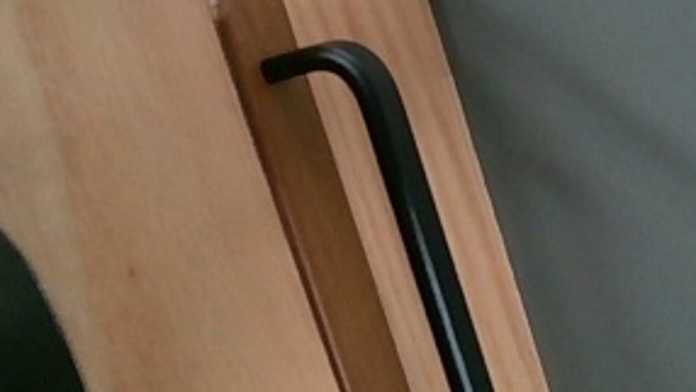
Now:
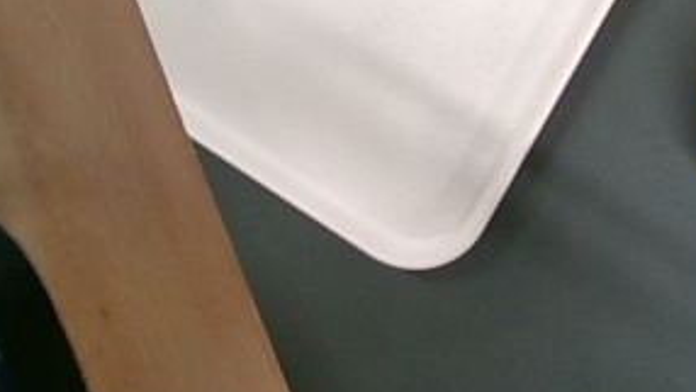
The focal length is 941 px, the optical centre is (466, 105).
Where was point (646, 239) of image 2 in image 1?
out of view
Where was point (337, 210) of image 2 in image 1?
out of view
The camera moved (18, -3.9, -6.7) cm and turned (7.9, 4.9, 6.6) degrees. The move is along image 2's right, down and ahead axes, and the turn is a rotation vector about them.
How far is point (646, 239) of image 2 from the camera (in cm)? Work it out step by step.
In image 1: out of view, so can't triangulate
Depth by eye ≈ 36.6 cm
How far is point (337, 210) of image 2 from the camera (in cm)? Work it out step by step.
In image 1: out of view, so can't triangulate
Depth by eye ≈ 39.4 cm
